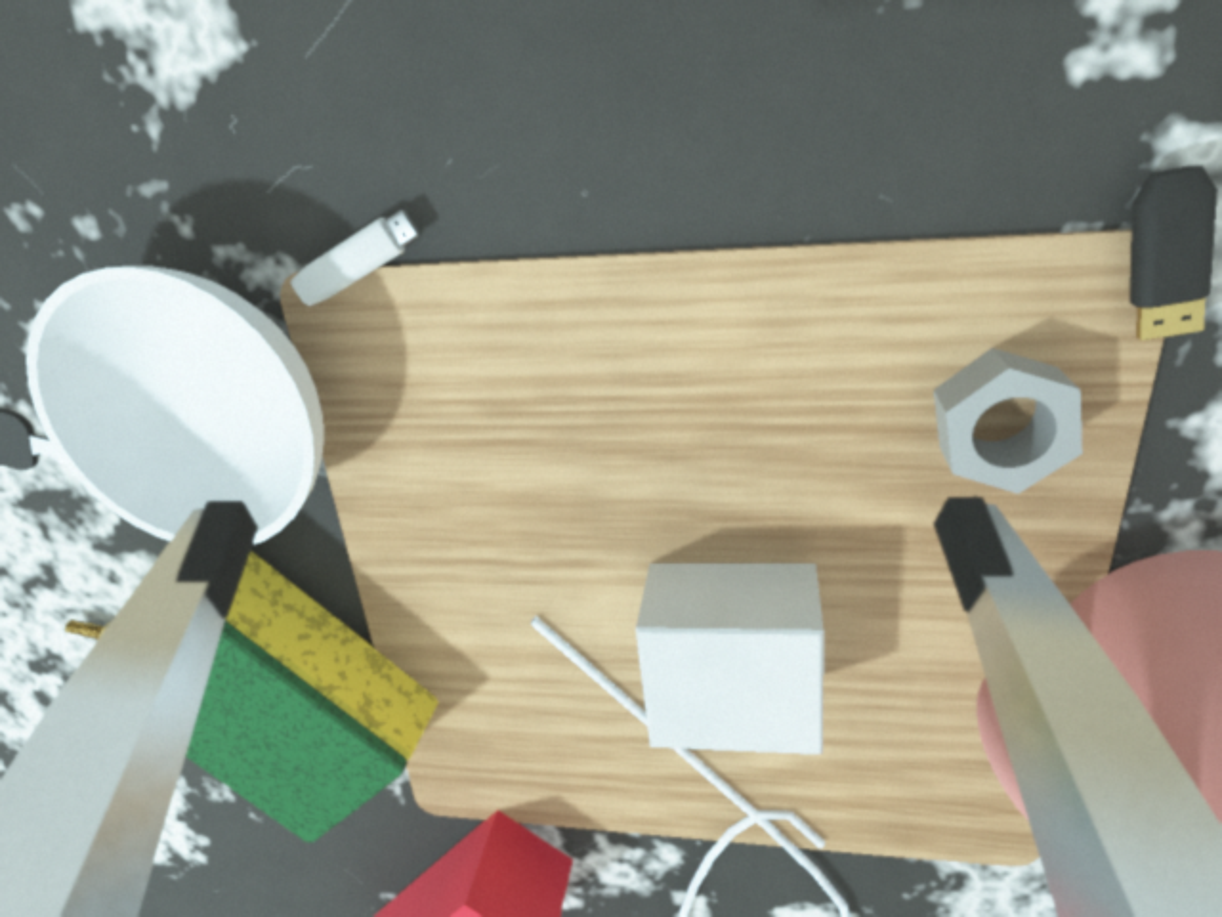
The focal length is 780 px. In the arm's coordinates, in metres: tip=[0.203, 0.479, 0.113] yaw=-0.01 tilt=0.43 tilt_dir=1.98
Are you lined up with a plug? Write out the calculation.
Plug: pixel (354, 258)
Spot straight below the gripper: (672, 304)
Gap right in the image ≈ -0.092 m
Gap up in the image ≈ 0.011 m
Image right, in the arm's axes = (cos(yaw), sin(yaw)) = (cos(-0.01), sin(-0.01)) = (1.000, -0.010)
Image up, in the arm's axes = (-sin(yaw), cos(yaw)) = (0.010, 1.000)
Move = gap right × image right + gap up × image up = -0.092 × (1.000, -0.010) + 0.011 × (0.010, 1.000) = (-0.092, 0.012) m
Goal = tip + move = (0.203, 0.479) + (-0.092, 0.012) = (0.111, 0.491) m
Distance to move = √((-0.092)² + 0.012²) = 0.093 m
Lined up (within 0.02 m)? 0.093 ≥ 0.02, so no
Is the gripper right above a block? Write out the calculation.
Block: pixel (732, 656)
Spot straight below the gripper: (672, 304)
Gap right in the image ≈ 0.025 m
Gap up in the image ≈ -0.095 m
Image right, in the arm's axes = (cos(yaw), sin(yaw)) = (cos(-0.01), sin(-0.01)) = (1.000, -0.010)
Image up, in the arm's axes = (-sin(yaw), cos(yaw)) = (0.010, 1.000)
Move = gap right × image right + gap up × image up = 0.025 × (1.000, -0.010) + (-0.095) × (0.010, 1.000) = (0.024, -0.095) m
Goal = tip + move = (0.203, 0.479) + (0.024, -0.095) = (0.227, 0.384) m
Distance to move = √(0.024² + (-0.095)²) = 0.098 m
Lined up (within 0.02 m)? 0.098 ≥ 0.02, so no
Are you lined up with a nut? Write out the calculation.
Nut: pixel (1024, 447)
Spot straight below the gripper: (672, 304)
Gap right in the image ≈ 0.099 m
Gap up in the image ≈ -0.033 m
Image right, in the arm's axes = (cos(yaw), sin(yaw)) = (cos(-0.01), sin(-0.01)) = (1.000, -0.010)
Image up, in the arm's axes = (-sin(yaw), cos(yaw)) = (0.010, 1.000)
Move = gap right × image right + gap up × image up = 0.099 × (1.000, -0.010) + (-0.033) × (0.010, 1.000) = (0.099, -0.034) m
Goal = tip + move = (0.203, 0.479) + (0.099, -0.034) = (0.302, 0.445) m
Distance to move = √(0.099² + (-0.034)²) = 0.105 m
Lined up (within 0.02 m)? 0.105 ≥ 0.02, so no
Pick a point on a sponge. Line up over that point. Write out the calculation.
Sponge: pixel (302, 709)
Spot straight below the gripper: (672, 304)
Gap right in the image ≈ -0.120 m
Gap up in the image ≈ -0.138 m
Image right, in the arm's axes = (cos(yaw), sin(yaw)) = (cos(-0.01), sin(-0.01)) = (1.000, -0.010)
Image up, in the arm's axes = (-sin(yaw), cos(yaw)) = (0.010, 1.000)
Move = gap right × image right + gap up × image up = -0.120 × (1.000, -0.010) + (-0.138) × (0.010, 1.000) = (-0.121, -0.137) m
Goal = tip + move = (0.203, 0.479) + (-0.121, -0.137) = (0.082, 0.342) m
Distance to move = √((-0.121)² + (-0.137)²) = 0.183 m
Lined up to begin with (within 0.02 m)? 0.183 ≥ 0.02, so no
